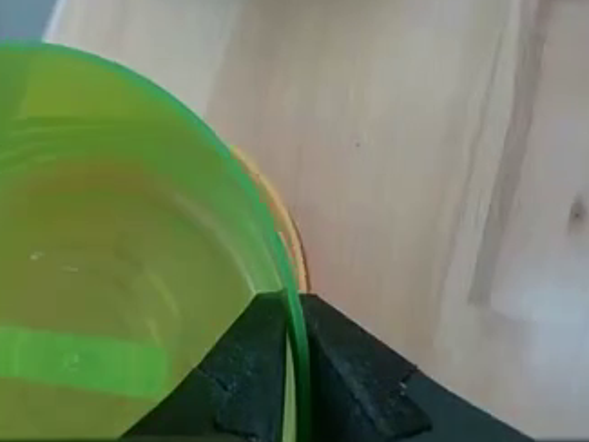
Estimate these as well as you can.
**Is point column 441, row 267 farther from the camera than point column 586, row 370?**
no

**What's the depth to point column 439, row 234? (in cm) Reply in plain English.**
I'd say 23.7 cm.

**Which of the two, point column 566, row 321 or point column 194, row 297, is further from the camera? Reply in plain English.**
It's point column 566, row 321.

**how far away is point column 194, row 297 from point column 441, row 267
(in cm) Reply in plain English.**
It comes to 12.9 cm.

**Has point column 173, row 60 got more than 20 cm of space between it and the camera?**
yes

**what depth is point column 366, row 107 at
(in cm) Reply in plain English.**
Its depth is about 24.5 cm.

